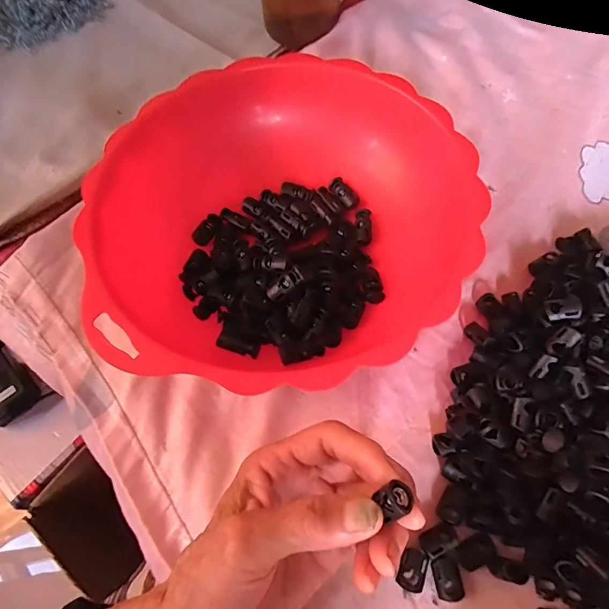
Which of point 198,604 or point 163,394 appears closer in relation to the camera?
point 198,604

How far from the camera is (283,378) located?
21.6 cm

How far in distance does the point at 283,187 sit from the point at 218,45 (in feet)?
0.711

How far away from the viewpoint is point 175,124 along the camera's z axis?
0.300 meters

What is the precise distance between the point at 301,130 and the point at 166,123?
10.0cm

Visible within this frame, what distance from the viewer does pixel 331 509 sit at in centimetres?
18.4

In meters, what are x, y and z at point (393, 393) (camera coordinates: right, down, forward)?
(0.058, 0.058, 0.277)

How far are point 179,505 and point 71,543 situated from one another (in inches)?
15.03

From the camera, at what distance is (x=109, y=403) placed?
0.286 meters

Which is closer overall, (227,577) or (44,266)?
(227,577)

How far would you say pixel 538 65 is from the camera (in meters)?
0.396

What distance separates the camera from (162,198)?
0.312m

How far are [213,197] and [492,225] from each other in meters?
0.216

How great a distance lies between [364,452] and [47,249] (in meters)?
0.287

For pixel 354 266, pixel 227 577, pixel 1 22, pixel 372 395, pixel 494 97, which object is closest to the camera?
pixel 227 577

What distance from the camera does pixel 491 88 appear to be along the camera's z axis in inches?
15.28

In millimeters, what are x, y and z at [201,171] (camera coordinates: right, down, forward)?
(-78, -100, 324)

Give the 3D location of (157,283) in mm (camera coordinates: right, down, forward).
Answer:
(-99, -14, 288)

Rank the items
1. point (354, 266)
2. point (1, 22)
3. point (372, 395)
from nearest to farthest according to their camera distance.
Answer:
1. point (372, 395)
2. point (354, 266)
3. point (1, 22)

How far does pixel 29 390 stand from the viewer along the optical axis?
58.3cm

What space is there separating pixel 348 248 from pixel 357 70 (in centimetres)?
13.0

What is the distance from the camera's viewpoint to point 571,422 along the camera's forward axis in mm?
232
